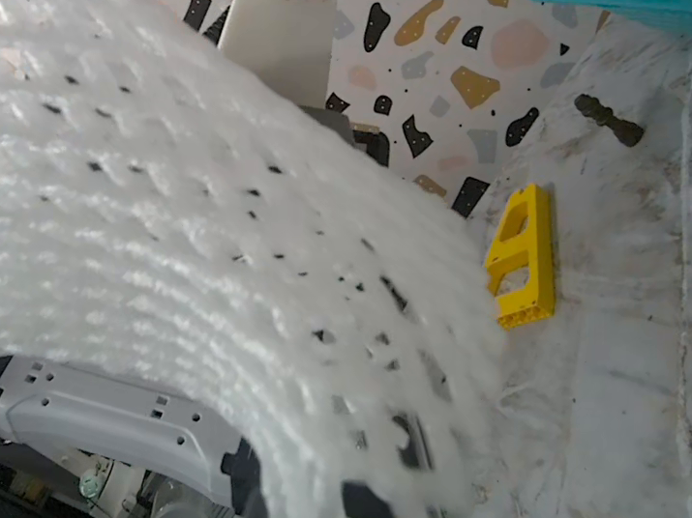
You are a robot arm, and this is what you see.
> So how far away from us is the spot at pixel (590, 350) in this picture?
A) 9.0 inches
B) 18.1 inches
B
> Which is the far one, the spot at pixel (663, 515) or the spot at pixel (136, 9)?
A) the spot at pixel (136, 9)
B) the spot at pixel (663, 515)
B
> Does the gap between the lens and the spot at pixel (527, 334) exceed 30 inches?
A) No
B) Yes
A
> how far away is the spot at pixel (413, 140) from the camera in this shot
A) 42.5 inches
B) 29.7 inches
B
